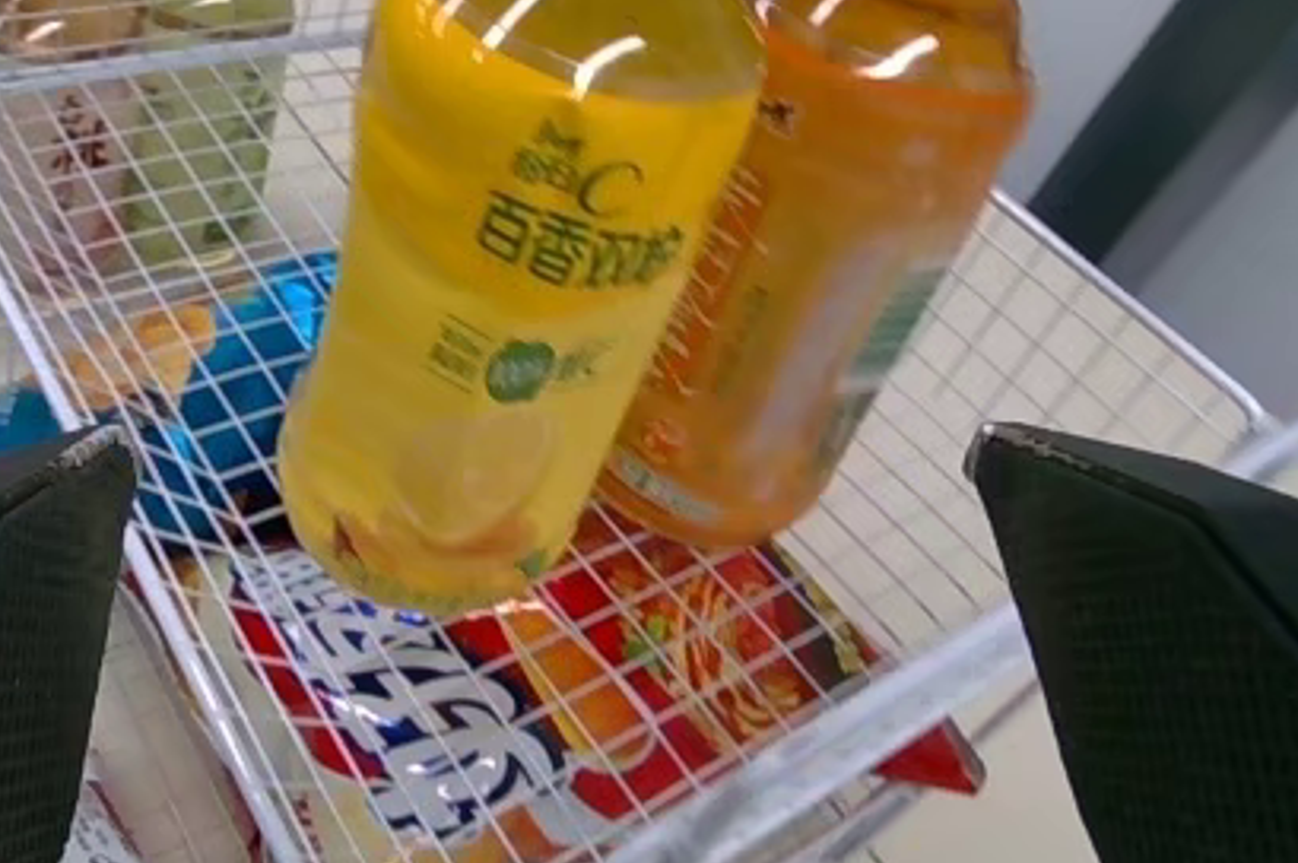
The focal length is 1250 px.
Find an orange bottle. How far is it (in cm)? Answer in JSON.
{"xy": [896, 96], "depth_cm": 21.6}
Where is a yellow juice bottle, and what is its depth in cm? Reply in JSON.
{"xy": [560, 87], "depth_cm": 17.6}
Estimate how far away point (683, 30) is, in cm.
18.5
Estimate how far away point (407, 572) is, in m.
0.254
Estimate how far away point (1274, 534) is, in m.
0.073
